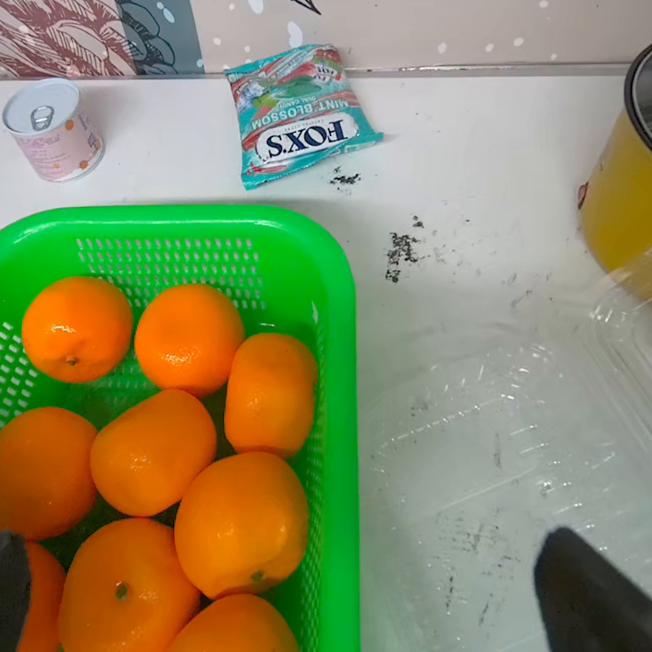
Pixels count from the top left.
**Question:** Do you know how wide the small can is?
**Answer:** 6.6 centimeters.

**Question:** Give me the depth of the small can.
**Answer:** 47.8 centimeters.

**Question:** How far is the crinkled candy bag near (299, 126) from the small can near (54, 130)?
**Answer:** 22.8 centimeters.

